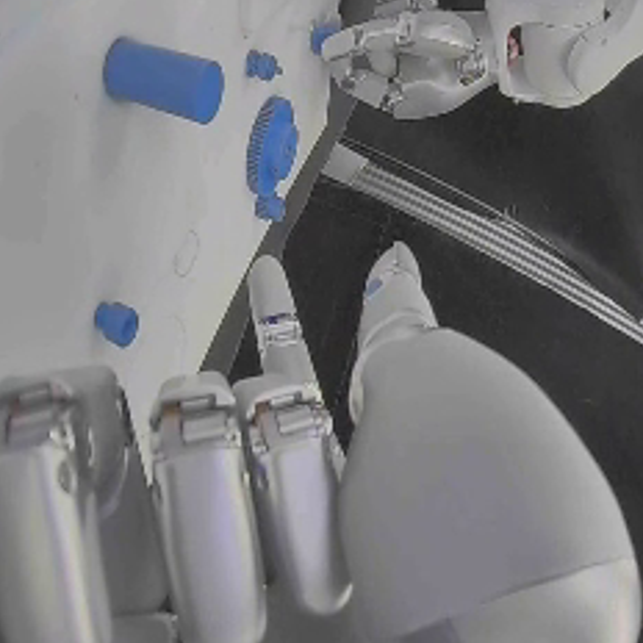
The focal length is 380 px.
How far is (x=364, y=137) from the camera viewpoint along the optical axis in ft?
3.656

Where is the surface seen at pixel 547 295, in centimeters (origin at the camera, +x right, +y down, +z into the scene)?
(75.1, -7.5, 110.0)

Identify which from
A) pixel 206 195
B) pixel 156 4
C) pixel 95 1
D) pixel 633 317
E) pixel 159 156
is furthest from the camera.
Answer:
pixel 633 317

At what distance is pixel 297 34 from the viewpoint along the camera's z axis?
10.48 inches

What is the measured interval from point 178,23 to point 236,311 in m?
0.221

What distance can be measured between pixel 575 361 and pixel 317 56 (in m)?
1.113

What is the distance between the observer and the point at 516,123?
0.959 meters

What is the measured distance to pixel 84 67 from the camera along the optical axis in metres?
0.098

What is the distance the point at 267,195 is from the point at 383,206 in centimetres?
93.4

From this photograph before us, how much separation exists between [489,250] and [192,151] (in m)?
1.153

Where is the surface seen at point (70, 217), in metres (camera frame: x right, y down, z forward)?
(-0.086, -0.028, 0.113)

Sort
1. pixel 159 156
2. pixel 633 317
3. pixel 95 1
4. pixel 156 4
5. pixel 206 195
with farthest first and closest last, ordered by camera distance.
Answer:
pixel 633 317 > pixel 206 195 > pixel 159 156 > pixel 156 4 > pixel 95 1

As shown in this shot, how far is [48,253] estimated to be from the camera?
106 millimetres

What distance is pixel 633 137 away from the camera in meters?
0.810

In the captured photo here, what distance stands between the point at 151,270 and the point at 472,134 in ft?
3.605

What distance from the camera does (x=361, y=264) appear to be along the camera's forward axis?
107.3cm

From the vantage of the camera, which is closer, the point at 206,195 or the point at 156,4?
the point at 156,4

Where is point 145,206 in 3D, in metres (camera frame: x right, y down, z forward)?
(-0.079, -0.041, 0.157)

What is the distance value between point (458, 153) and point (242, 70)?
102.9 centimetres

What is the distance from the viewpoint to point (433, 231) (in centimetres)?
115.2

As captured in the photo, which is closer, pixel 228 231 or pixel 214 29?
pixel 214 29

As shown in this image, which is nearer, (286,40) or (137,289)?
(137,289)

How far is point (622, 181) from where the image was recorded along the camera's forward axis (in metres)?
0.899
